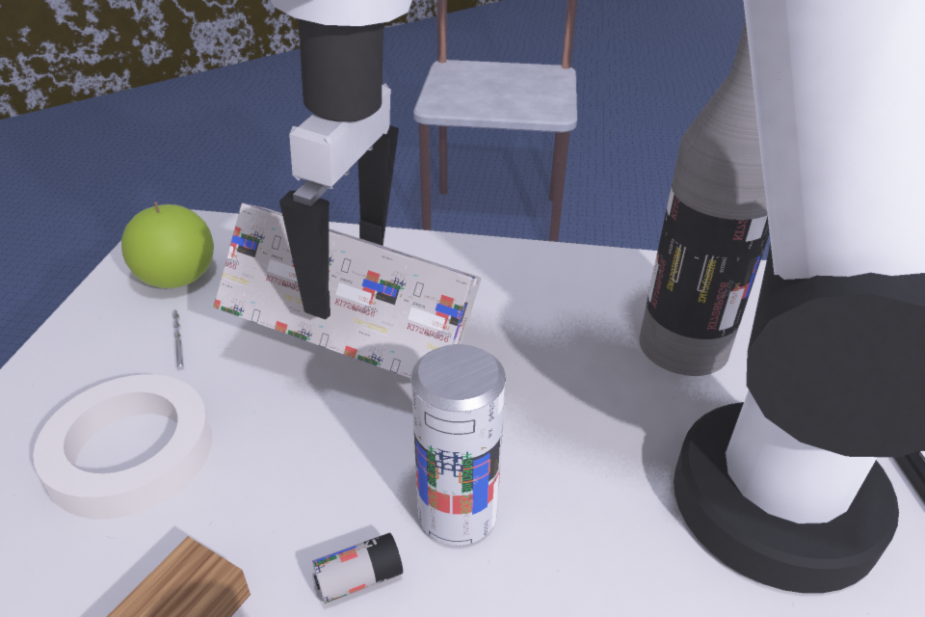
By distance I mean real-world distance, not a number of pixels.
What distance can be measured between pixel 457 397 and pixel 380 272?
0.17 meters

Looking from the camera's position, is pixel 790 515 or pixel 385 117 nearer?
pixel 790 515

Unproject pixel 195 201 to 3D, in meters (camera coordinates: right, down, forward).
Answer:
(-0.911, -0.366, 2.458)

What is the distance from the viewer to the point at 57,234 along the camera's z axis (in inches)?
90.15

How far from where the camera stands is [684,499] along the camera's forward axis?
1.562 ft

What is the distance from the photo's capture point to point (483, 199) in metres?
2.48

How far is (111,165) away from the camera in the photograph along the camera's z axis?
2.65m

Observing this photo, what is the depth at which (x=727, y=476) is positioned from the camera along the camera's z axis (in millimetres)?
470

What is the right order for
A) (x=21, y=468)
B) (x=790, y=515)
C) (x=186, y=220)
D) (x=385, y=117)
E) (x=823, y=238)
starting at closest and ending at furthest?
(x=823, y=238) → (x=790, y=515) → (x=385, y=117) → (x=21, y=468) → (x=186, y=220)

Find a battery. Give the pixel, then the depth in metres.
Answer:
(357,567), 0.429 metres

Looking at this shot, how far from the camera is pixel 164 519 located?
1.583 ft

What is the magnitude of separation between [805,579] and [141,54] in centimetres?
342.3

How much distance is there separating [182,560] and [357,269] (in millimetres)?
224

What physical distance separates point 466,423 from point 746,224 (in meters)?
0.25

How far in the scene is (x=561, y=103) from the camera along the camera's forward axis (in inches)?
78.04

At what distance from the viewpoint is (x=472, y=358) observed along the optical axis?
1.347 ft

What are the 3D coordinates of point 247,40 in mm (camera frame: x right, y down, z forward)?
(-1025, -1273, 3434)

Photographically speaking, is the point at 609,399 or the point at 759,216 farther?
the point at 609,399
